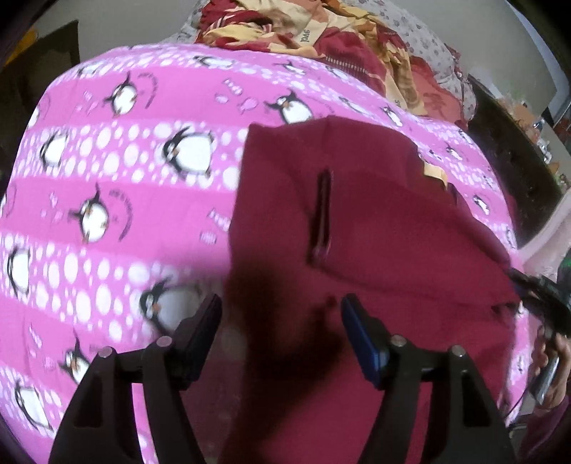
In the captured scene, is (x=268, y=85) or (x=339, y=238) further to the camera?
(x=268, y=85)

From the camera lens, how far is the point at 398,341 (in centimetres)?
7.1

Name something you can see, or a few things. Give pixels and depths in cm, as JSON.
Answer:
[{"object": "maroon garment", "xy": [374, 232], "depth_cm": 15.8}]

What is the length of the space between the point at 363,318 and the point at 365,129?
0.184 metres

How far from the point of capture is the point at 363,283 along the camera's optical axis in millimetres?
154

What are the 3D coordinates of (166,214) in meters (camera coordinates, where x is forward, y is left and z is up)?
(0.168, 0.098, 0.021)

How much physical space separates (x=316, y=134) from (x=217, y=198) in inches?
4.27

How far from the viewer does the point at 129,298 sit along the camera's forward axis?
13.3cm

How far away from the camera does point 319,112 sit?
201mm

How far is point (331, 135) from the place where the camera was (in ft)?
0.617

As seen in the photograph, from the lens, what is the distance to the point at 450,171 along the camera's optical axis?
29.8 cm

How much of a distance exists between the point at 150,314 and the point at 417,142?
0.422 m

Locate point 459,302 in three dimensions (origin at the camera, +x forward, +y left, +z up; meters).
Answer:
(0.178, -0.197, -0.070)

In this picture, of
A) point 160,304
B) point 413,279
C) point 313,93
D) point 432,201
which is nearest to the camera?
point 160,304

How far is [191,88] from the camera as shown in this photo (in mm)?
168

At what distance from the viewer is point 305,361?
5.24 inches

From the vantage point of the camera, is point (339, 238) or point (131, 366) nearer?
point (131, 366)

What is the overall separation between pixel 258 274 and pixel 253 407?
0.323 feet
